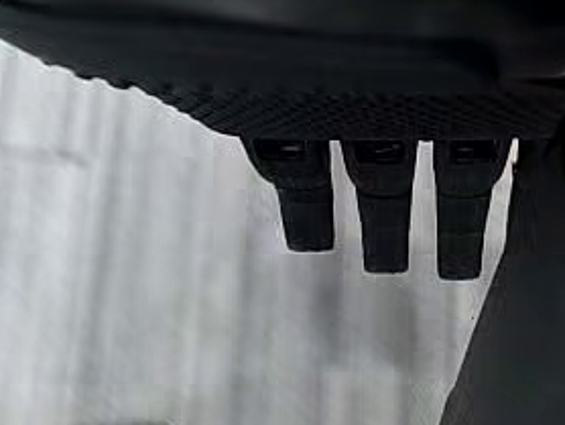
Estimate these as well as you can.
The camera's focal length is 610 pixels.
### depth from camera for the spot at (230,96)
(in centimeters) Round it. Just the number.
8

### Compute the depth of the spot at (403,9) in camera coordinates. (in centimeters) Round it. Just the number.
5

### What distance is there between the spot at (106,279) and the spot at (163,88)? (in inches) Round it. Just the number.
23

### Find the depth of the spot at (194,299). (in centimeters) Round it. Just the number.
64

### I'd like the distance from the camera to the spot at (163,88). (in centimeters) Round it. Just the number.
8

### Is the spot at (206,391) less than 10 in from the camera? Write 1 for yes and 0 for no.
0

